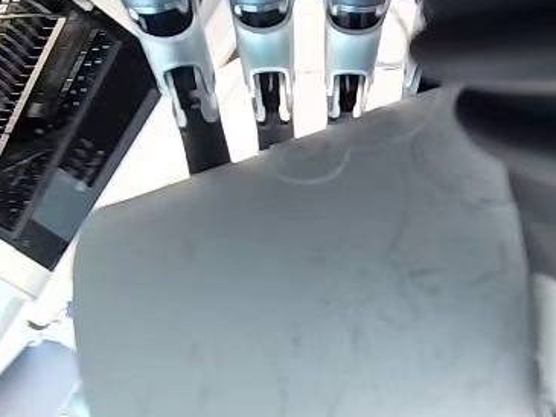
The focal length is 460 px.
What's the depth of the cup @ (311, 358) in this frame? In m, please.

0.081 metres.

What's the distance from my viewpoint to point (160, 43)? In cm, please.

11.8 centimetres.

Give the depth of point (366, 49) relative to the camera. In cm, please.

14.1 centimetres.

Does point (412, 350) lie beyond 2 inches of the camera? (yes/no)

Yes.

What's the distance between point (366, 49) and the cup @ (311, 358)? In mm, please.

100 millimetres.

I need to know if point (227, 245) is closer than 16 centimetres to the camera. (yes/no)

Yes.

